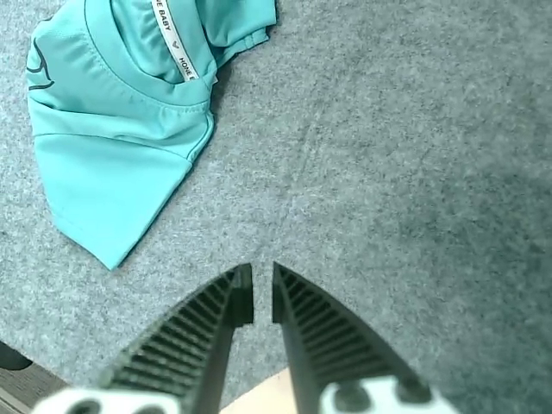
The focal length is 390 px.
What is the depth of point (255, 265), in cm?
27.5
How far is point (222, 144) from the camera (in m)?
0.296
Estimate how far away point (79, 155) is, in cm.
31.0
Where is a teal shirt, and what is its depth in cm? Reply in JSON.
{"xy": [113, 147], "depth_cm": 30.7}
